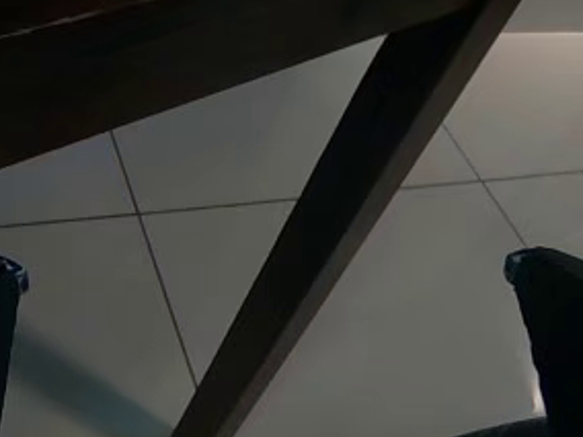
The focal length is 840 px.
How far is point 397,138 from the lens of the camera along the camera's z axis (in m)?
0.52

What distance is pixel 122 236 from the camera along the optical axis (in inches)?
43.95

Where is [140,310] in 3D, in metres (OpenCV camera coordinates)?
(-0.189, 0.115, 1.045)

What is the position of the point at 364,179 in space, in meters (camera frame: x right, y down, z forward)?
(0.046, -0.026, 0.550)

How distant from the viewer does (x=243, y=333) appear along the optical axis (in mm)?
700

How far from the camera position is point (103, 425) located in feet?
3.04

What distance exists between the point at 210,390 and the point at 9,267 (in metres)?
0.67

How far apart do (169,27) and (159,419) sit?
0.76 meters

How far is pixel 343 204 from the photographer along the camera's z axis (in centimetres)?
56.8

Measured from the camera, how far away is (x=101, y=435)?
0.92m

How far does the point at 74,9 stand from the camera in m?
0.23

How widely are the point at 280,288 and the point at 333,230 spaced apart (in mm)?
84

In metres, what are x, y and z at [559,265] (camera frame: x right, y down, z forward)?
(0.033, 0.006, 0.108)

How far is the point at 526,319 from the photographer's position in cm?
11.5

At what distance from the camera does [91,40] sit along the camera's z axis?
241 millimetres
